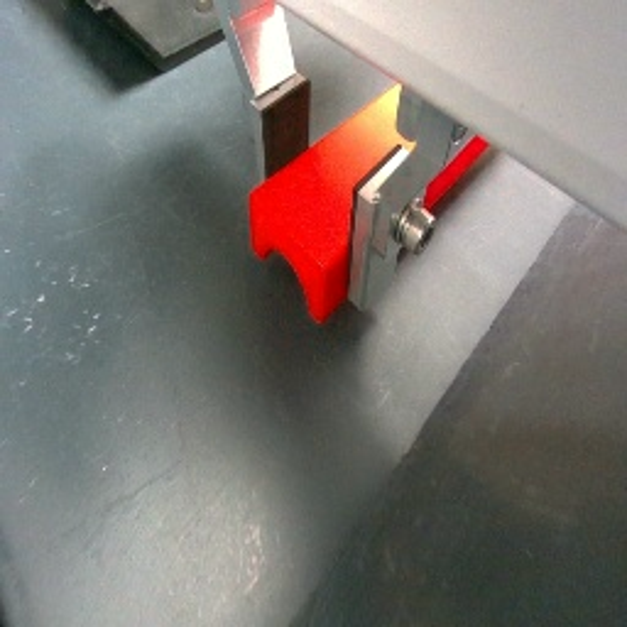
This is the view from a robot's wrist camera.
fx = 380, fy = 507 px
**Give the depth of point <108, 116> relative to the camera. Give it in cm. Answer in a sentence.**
In this image, the depth of point <108, 116> is roughly 20.3cm.

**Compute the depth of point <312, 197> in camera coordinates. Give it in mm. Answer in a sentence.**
Point <312, 197> appears at a camera distance of 138mm.

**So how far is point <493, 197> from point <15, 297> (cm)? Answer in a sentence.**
Measured in 3D, the distance from point <493, 197> to point <15, 297> is 21.7cm.

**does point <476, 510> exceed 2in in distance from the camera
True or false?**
True

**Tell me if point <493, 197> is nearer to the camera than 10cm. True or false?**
False

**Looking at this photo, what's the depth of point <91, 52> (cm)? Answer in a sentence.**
Relative to the camera, point <91, 52> sits at a depth of 22.8cm.

